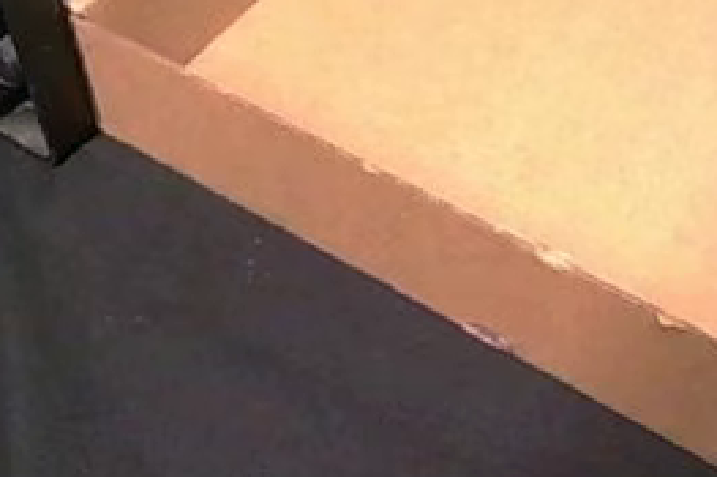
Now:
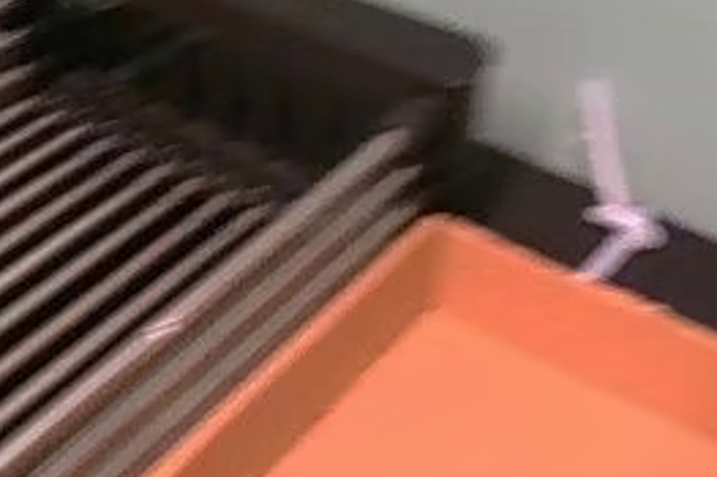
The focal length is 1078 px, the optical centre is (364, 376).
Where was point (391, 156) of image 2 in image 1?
out of view
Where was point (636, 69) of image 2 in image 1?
out of view
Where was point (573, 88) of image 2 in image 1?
out of view
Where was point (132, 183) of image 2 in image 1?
out of view
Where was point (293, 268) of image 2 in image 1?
out of view
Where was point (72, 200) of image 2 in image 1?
out of view
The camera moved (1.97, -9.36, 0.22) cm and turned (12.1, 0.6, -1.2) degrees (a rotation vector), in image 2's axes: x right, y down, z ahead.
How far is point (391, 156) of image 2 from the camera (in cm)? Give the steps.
In image 1: out of view, so can't triangulate
Depth ≈ 33.4 cm
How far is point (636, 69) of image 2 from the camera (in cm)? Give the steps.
In image 1: out of view, so can't triangulate
Depth ≈ 41.6 cm
